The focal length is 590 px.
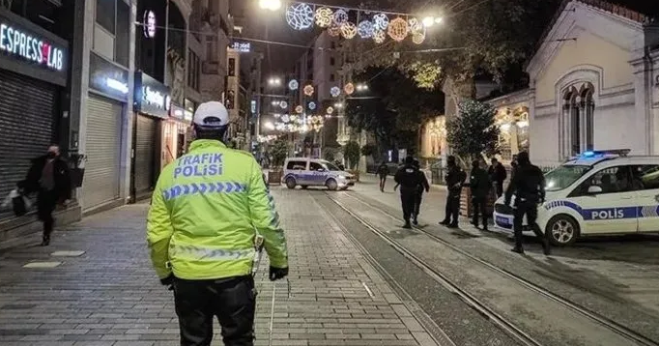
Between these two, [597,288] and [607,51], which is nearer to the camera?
[597,288]

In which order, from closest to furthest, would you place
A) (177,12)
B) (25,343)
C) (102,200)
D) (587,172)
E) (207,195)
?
(207,195) → (25,343) → (587,172) → (102,200) → (177,12)

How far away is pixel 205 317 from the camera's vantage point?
3.36 m

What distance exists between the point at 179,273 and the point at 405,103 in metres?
39.1

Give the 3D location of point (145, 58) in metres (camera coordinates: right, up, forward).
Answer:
(-6.67, 4.15, 21.29)

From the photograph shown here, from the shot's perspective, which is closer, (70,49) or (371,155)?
(70,49)

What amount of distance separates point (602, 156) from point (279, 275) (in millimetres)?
11592

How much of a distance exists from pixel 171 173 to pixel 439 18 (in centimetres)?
1816

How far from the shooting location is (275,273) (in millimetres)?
3453

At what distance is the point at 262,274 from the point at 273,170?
1131 inches

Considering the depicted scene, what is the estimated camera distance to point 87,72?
14.0 meters

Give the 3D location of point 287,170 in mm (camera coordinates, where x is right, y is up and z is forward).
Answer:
(-2299, 132, 32141)

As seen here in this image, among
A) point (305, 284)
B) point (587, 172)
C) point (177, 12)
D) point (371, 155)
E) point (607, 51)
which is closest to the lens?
point (305, 284)

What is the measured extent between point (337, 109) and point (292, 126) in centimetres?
1829

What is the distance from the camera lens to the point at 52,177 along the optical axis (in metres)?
10.2

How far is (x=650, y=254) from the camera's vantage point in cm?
1097

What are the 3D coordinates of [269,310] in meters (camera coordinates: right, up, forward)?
(-0.67, -1.53, 6.52)

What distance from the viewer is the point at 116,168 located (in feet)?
59.1

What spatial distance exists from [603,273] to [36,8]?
12155 millimetres

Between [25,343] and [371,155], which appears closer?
[25,343]

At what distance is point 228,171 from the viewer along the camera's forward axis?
3.31 m

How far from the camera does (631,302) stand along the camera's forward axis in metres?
7.25

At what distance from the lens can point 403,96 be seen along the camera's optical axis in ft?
136
